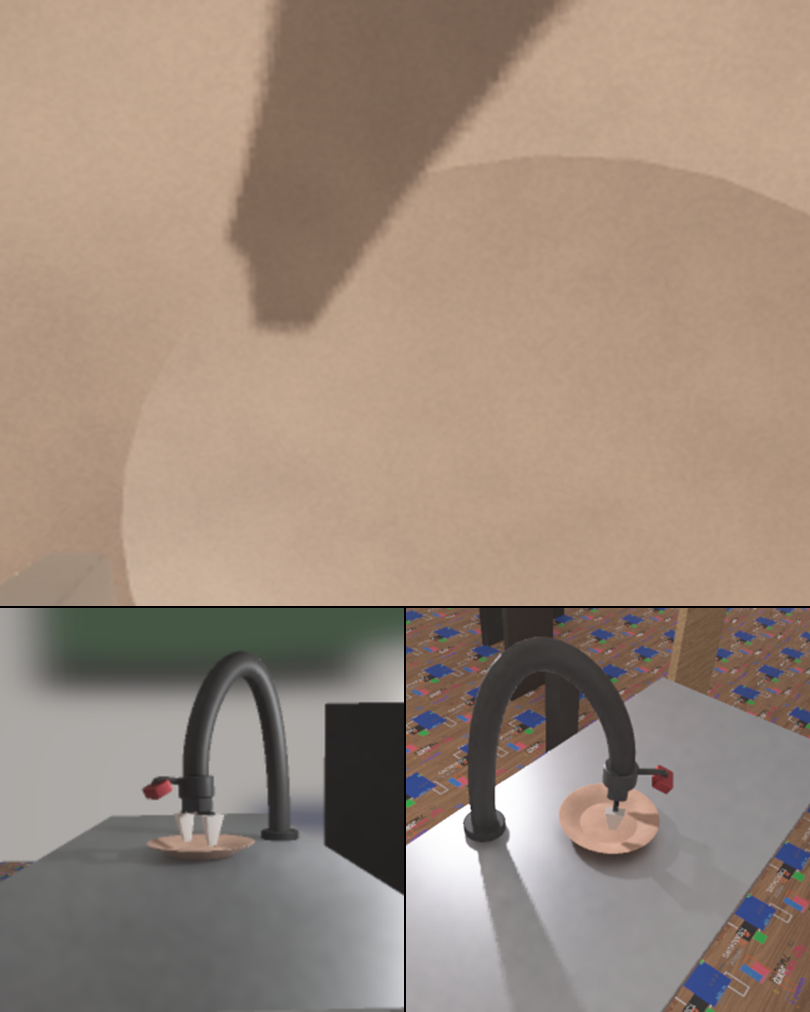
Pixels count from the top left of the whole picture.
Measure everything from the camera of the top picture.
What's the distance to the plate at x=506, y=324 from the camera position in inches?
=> 5.1 in
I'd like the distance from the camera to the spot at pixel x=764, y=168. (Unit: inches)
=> 4.6 in
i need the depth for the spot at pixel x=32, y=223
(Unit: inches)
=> 4.8 in
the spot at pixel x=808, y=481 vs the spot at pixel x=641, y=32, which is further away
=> the spot at pixel x=808, y=481
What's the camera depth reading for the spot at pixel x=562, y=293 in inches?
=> 5.0 in
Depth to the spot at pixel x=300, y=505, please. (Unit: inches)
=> 5.6 in
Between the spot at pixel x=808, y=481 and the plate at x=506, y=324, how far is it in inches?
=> 1.9 in
